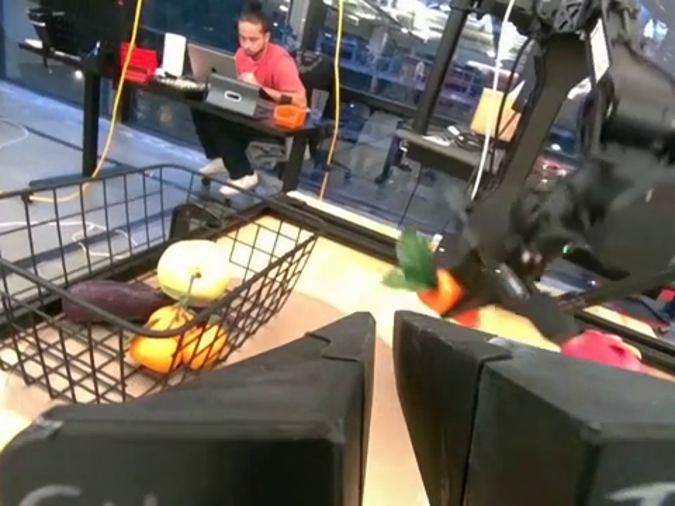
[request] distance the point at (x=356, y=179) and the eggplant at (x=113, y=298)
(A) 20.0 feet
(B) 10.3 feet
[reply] (B) 10.3 feet
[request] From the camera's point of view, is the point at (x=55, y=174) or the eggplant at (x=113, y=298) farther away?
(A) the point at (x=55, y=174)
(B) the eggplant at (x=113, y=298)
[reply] (A) the point at (x=55, y=174)
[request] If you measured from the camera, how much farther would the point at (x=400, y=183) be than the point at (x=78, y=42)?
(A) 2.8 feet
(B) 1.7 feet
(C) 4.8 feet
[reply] (A) 2.8 feet
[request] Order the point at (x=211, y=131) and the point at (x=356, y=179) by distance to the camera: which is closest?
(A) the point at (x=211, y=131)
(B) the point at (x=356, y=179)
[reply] (A) the point at (x=211, y=131)
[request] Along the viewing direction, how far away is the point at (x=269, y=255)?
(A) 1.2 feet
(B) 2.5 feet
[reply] (B) 2.5 feet
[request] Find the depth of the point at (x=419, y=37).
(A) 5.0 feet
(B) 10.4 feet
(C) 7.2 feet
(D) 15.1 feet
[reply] (B) 10.4 feet
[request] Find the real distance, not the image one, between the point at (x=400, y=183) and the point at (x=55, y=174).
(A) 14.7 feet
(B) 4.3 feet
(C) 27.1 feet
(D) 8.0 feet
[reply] (D) 8.0 feet
